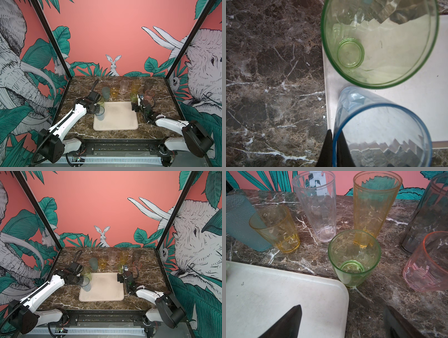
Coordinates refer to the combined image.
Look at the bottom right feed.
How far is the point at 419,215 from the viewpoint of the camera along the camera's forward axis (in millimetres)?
173

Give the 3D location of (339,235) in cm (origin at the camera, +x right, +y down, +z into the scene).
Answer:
(0.5, -3.0, 16.8)

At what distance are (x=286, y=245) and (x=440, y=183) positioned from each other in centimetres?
34.0

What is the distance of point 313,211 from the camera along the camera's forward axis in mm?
200

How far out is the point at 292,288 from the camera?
214mm

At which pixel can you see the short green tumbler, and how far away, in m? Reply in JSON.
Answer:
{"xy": [353, 260], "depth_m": 0.234}

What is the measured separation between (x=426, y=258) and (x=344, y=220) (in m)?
0.26

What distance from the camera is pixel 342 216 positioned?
346 millimetres

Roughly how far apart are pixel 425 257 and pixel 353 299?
0.464 ft

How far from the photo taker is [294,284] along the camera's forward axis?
0.22 meters

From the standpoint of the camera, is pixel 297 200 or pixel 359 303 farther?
pixel 297 200

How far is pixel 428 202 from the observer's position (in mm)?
152

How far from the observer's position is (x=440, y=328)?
152 millimetres

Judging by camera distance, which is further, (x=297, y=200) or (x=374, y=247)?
(x=297, y=200)

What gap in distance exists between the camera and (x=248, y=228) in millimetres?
226

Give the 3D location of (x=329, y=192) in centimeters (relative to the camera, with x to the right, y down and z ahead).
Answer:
(-1.4, -10.9, 18.1)

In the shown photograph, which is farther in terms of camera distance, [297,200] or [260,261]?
[297,200]

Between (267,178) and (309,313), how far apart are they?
607mm
